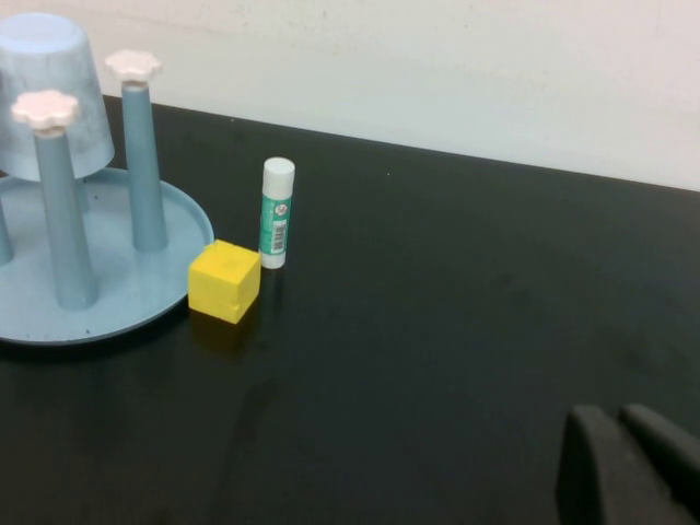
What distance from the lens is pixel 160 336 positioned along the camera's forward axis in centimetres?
36.3

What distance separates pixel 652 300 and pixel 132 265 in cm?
34.1

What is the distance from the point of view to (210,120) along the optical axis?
0.547 m

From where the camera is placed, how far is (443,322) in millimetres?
405

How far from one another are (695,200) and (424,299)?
294 millimetres

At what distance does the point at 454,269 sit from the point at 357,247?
6.7 centimetres

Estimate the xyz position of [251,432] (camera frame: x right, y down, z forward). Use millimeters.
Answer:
(-45, 80, 326)

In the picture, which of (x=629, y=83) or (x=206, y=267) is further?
(x=629, y=83)

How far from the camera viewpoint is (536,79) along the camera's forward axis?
0.528 m

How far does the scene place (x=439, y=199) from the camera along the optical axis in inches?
19.88

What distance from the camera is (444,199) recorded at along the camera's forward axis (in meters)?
0.506

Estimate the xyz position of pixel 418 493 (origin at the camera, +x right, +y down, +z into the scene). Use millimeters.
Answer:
(36, 106, 315)

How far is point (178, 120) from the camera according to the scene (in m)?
0.539

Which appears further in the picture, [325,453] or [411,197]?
[411,197]

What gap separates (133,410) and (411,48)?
1.147 feet

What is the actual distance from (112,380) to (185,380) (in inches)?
1.42

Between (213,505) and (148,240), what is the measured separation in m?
0.180

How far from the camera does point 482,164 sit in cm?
55.5

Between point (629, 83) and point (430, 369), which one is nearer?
point (430, 369)

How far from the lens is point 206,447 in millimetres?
316

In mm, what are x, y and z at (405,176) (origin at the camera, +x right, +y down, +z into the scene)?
(50, -75, 523)
